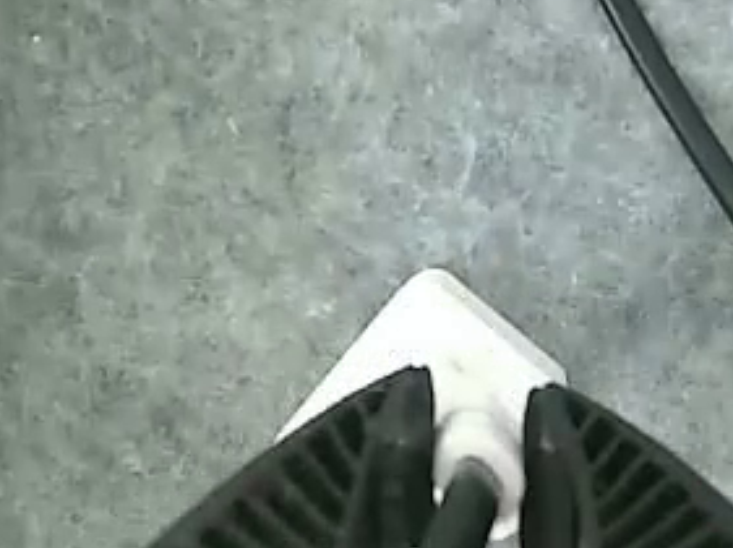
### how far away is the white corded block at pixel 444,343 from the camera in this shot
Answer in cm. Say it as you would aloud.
eighteen centimetres

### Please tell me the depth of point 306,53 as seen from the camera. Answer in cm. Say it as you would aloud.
nineteen centimetres

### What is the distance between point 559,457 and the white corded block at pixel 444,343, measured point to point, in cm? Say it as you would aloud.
six centimetres

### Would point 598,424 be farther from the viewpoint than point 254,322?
nope

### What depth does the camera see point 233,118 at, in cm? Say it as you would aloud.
nineteen centimetres

